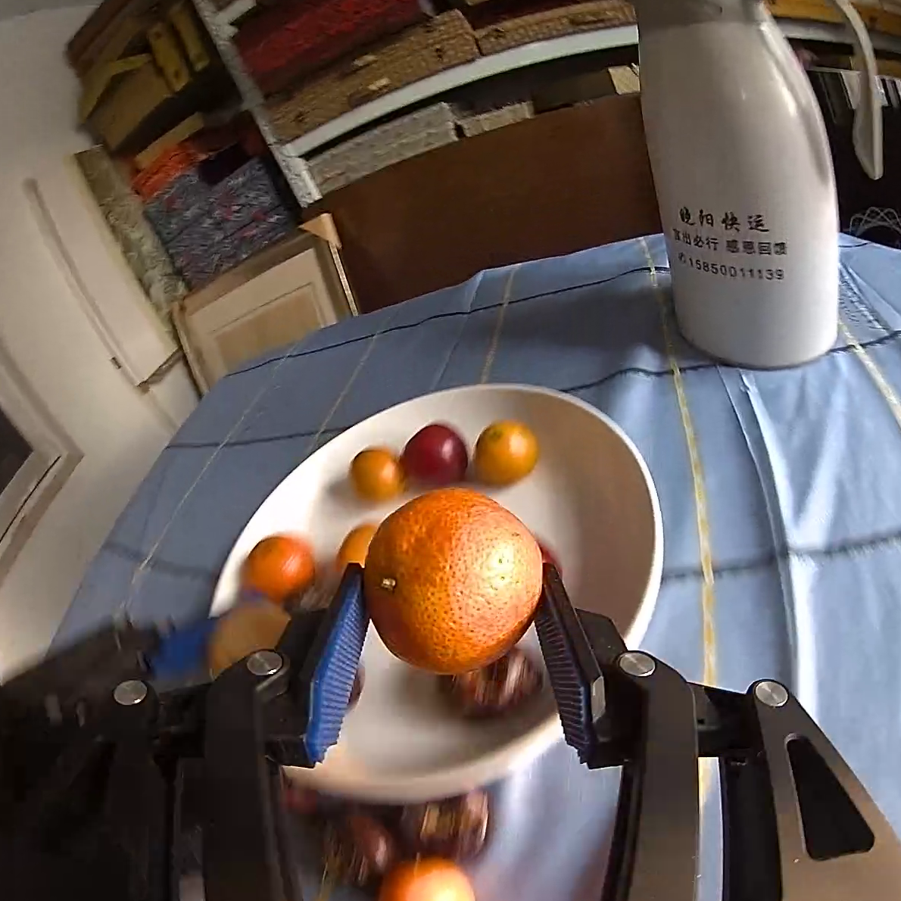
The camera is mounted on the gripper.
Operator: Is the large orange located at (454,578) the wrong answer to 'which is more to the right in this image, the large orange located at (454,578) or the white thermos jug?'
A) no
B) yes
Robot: B) yes
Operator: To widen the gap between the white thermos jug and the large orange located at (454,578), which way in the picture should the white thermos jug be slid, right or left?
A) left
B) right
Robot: B) right
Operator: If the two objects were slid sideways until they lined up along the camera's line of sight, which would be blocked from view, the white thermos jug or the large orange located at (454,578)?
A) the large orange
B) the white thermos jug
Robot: B) the white thermos jug
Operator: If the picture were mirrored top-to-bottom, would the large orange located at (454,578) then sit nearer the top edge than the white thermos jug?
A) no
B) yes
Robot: B) yes
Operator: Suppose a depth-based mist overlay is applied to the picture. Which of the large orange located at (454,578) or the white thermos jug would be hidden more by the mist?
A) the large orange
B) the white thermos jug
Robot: B) the white thermos jug
